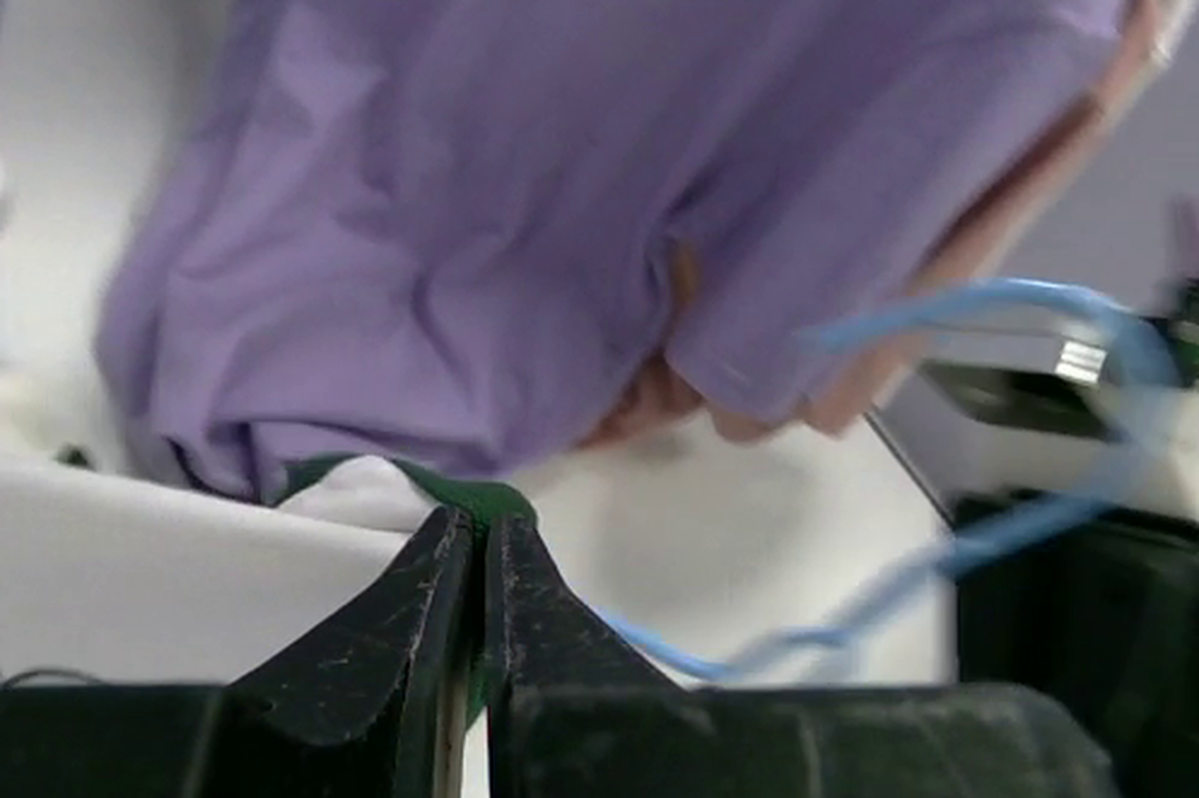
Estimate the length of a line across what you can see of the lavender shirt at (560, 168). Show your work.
Actual span ≈ 43.1 cm
Edge pixels: (174, 168), (1069, 168)
Apparent span = 1069 - 174 = 895 px
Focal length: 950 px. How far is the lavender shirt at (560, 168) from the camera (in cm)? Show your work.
Distance = focal length × actual span / apparent span = 950 × 43.1 / 895 = 45.7 cm
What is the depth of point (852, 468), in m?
0.70
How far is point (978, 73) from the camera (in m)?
0.36
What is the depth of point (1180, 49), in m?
0.58
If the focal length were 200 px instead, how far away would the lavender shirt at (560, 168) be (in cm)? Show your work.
Distance = focal length × actual span / apparent span = 200 × 43.1 / 895 = 9.6 cm
